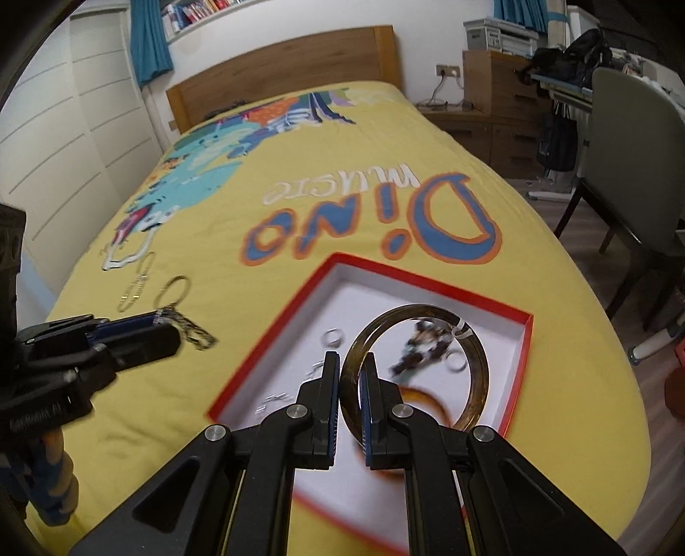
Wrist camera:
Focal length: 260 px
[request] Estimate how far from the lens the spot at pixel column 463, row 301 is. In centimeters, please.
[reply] 22.0
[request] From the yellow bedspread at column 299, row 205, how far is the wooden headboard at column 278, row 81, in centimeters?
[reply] 148.1
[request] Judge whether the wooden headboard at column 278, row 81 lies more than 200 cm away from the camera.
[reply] Nope
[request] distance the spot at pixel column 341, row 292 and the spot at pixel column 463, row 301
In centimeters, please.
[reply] 12.7
